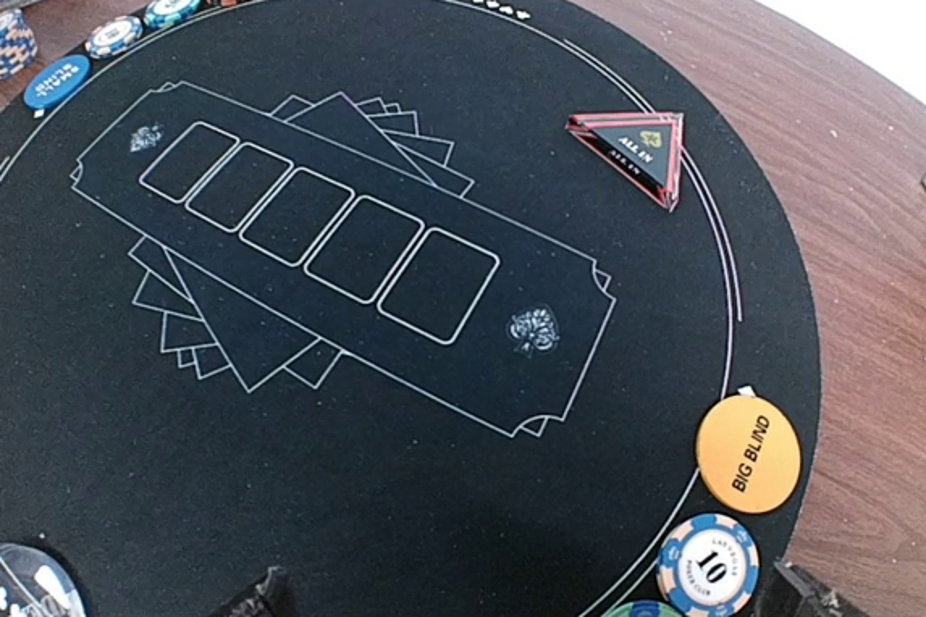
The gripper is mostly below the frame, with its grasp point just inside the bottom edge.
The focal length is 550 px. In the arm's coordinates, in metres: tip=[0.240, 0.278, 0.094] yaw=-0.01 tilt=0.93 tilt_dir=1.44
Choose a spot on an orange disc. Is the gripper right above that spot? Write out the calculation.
Orange disc: pixel (749, 449)
Spot straight below the gripper: (494, 604)
Error right in the image ≈ 0.100 m
Error up in the image ≈ 0.053 m
Image right, in the arm's axes = (cos(yaw), sin(yaw)) = (cos(-0.01), sin(-0.01)) = (1.000, -0.010)
Image up, in the arm's axes = (-sin(yaw), cos(yaw)) = (0.010, 1.000)
Move = error right × image right + error up × image up = 0.100 × (1.000, -0.010) + 0.053 × (0.010, 1.000) = (0.101, 0.052) m
Target = tip + move = (0.240, 0.278) + (0.101, 0.052) = (0.341, 0.330) m
Length of the move = √(0.101² + 0.052²) = 0.114 m
Lined up (within 0.02 m)? 0.114 ≥ 0.02, so no
